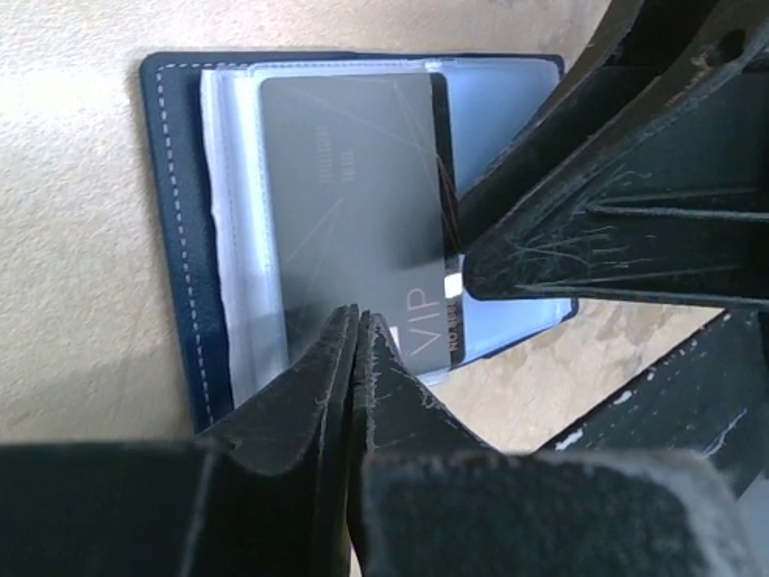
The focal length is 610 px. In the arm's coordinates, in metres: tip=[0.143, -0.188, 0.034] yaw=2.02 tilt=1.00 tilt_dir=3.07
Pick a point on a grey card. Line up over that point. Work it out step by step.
Grey card: pixel (348, 139)
Going straight down, the gripper lands at: (304, 308)
Offset right in the picture: about 0.005 m
Offset up in the picture: about 0.047 m
Picture right, in the arm's axes = (cos(yaw), sin(yaw)) = (cos(2.02), sin(2.02)) = (-0.434, 0.901)
Picture up, in the arm's axes = (-sin(yaw), cos(yaw)) = (-0.901, -0.434)
Move = offset right * picture right + offset up * picture up = 0.005 * (-0.434, 0.901) + 0.047 * (-0.901, -0.434) = (-0.045, -0.016) m
Target = tip + move = (0.143, -0.188) + (-0.045, -0.016) = (0.098, -0.204) m
Distance to move = sqrt((-0.045)^2 + (-0.016)^2) = 0.048 m
Already lined up (within 0.02 m)? 0.048 >= 0.02, so no
